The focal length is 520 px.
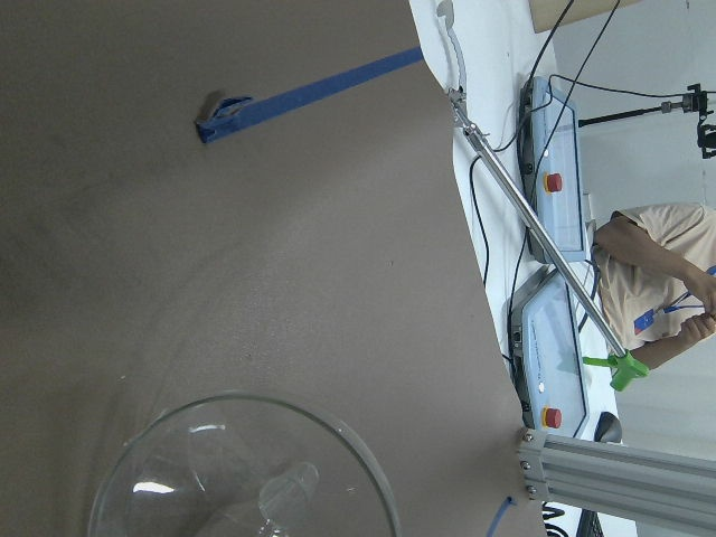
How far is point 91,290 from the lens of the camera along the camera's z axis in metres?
0.199

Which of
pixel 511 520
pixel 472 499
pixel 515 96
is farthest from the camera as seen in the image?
pixel 515 96

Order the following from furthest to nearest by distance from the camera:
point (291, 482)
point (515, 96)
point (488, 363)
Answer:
point (515, 96), point (488, 363), point (291, 482)

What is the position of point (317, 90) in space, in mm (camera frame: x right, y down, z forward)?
(-24, -105, 303)

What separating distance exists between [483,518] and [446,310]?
192mm

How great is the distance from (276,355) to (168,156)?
4.41 inches

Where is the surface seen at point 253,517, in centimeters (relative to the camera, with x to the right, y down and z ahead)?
(-5.1, 12.1, 25.5)

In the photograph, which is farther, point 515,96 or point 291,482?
point 515,96

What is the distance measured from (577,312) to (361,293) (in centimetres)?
79.3

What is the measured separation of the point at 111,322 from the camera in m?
0.205

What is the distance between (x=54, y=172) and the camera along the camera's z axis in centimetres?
19.0

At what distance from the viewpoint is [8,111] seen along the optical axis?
178 mm

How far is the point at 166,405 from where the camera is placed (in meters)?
0.222

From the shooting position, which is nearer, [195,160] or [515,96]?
[195,160]

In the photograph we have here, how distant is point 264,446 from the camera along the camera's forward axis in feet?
0.861

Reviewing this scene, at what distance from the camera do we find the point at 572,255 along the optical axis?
3.002ft

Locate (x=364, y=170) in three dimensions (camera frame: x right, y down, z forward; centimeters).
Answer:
(0.4, -6.5, 33.5)

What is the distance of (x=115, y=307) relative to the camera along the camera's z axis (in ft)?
0.677

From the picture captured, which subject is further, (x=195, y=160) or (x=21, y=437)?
(x=195, y=160)

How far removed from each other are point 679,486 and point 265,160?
41.0cm

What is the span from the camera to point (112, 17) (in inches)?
8.20

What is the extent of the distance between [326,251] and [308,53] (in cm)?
11.4

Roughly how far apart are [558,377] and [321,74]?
2.325ft
